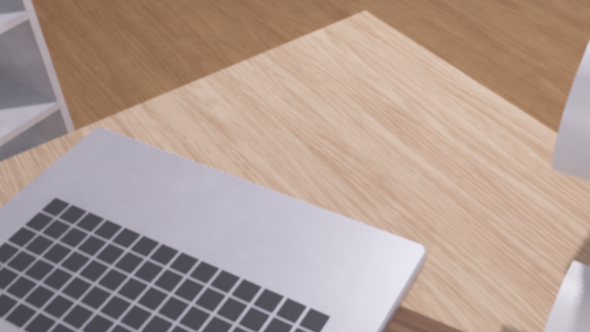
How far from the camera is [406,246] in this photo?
0.561 meters

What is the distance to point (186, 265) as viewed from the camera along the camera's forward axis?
55.9cm

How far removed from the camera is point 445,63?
76.0 centimetres

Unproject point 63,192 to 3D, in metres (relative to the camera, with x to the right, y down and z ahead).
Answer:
(-0.196, 0.023, 0.630)

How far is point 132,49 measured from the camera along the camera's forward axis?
1.961 meters

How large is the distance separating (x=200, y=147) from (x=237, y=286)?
0.183 m

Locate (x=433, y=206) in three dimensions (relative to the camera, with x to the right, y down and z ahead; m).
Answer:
(0.114, 0.034, 0.608)

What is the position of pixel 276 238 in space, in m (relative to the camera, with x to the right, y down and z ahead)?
(-0.015, 0.057, 0.575)

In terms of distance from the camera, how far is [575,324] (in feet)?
0.923

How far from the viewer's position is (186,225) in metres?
0.592

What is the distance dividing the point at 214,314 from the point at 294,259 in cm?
7.4

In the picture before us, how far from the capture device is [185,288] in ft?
1.778

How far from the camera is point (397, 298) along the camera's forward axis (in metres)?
0.525

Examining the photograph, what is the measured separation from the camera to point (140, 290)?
54.3cm

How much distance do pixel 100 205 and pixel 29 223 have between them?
2.28 inches
